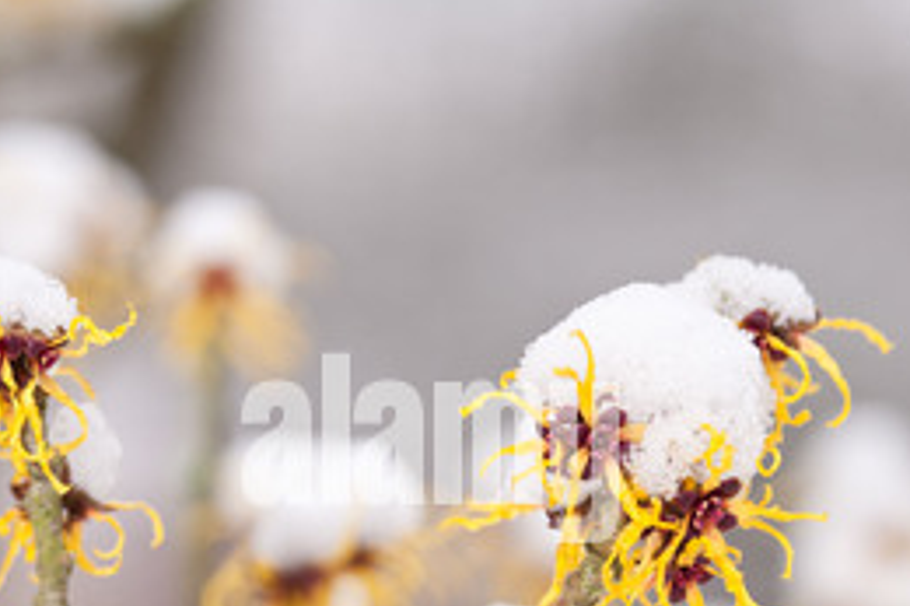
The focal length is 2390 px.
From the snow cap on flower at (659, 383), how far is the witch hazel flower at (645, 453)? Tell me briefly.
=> About 0.7 cm.
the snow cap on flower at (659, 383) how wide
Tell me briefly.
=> Looks like 2.2 cm.
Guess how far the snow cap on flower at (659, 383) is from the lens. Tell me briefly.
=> Approximately 22.1 cm.
